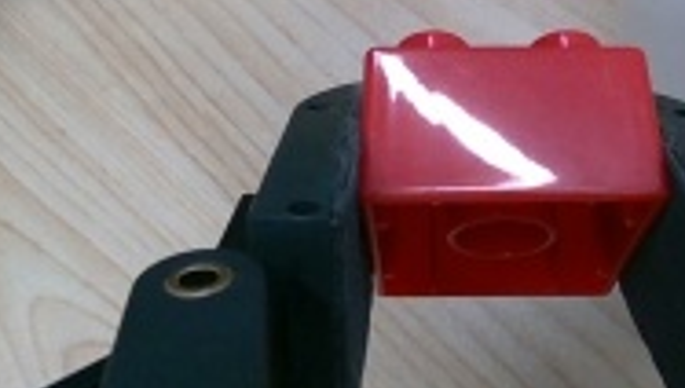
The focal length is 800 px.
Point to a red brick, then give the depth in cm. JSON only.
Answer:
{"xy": [511, 170], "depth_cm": 8.7}

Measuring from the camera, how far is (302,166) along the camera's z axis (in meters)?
0.084

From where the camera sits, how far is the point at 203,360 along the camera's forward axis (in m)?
0.063

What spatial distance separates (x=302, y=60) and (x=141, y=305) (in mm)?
143

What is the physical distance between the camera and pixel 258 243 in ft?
0.249

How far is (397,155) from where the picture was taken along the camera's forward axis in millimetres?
89

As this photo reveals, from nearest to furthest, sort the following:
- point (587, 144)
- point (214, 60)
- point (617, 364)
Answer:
point (587, 144), point (617, 364), point (214, 60)

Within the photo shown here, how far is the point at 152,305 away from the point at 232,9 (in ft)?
0.528

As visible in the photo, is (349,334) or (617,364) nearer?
(349,334)

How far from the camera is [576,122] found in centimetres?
8.8

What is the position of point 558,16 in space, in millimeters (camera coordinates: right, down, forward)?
(56, -46, 197)

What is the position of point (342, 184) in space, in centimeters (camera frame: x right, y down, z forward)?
(0.0, -0.1, 8.2)

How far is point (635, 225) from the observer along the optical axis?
8.9 centimetres

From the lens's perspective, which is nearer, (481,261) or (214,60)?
(481,261)

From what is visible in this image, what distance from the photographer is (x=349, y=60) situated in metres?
0.203

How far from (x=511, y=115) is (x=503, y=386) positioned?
0.083 metres

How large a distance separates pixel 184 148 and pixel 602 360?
108 mm

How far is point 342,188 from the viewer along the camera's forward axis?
0.082 meters
